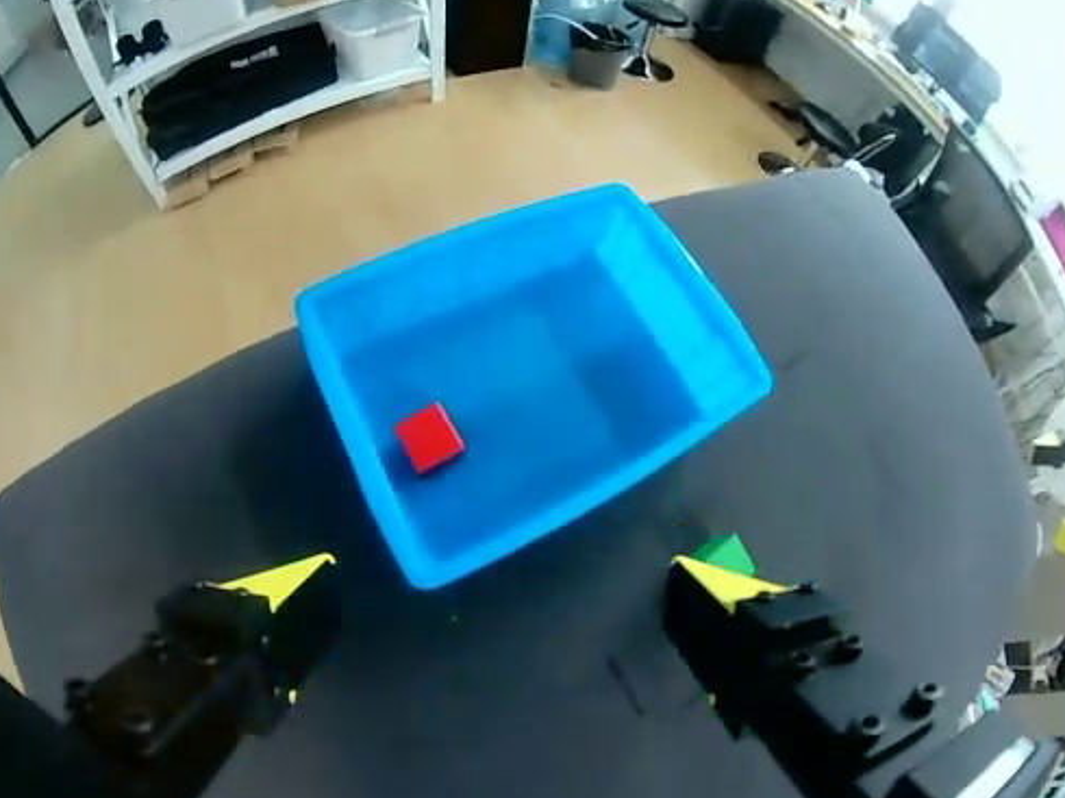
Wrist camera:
Would the blue box at [698, 322] fit inside a box that only just holds the red cube at [431, 435]?
No
If you wanted to hide one of these under the other, which would go on top, the red cube at [431, 435] or the blue box at [698, 322]?
The blue box
To set a sponge in the opposite half of the image from the part of the blue box at [698, 322], should the robot put it in the left or right half?
Left
